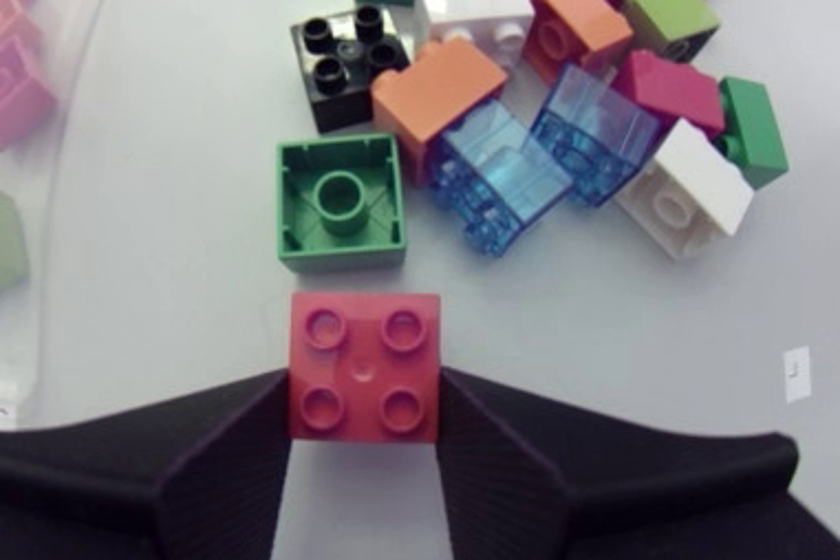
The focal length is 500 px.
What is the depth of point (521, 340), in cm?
13.5
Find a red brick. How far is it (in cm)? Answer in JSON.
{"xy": [364, 364], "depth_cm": 10.6}
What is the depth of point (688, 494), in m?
0.03
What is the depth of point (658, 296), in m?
0.14
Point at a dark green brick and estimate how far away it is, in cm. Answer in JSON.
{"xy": [340, 201], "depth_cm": 13.4}
